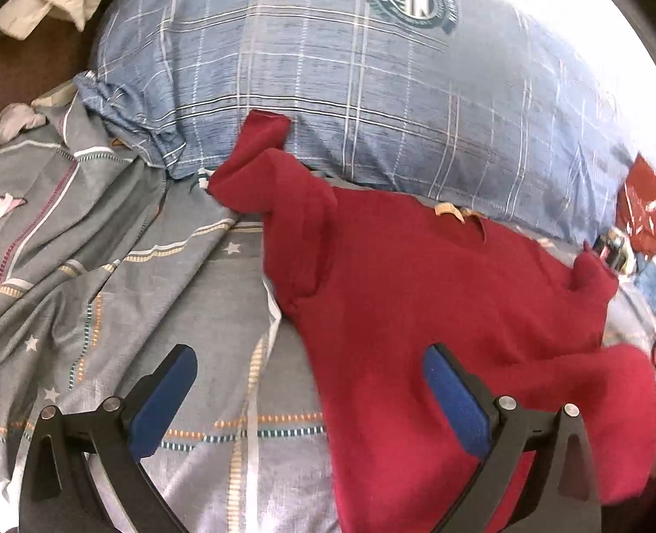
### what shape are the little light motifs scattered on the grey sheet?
they're shaped like stars.

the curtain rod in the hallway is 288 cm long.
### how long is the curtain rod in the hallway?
the curtain rod in the hallway is 288 cm long.

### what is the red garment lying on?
the grey bedsheet, next to the pillow

### Going by depth from the camera, is the surface at (197, 207) the nearer one relative to the small dark red sweater at pixel (410, 297)? Write 1 for yes and 0 for no.
0

### Estimate the camera's range to the grey patterned bedsheet at pixel (148, 331).
about 150 mm

### Given 200 mm, is the blue plaid pillow at pixel (367, 91) nearer the camera than that? Write 1 for yes and 0 for no.
0

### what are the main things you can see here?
a sweater, a pillow, a bedsheet and gripper fingers

### How far does the surface at (190, 339) lie from the point of view of this shot?
about 170 mm

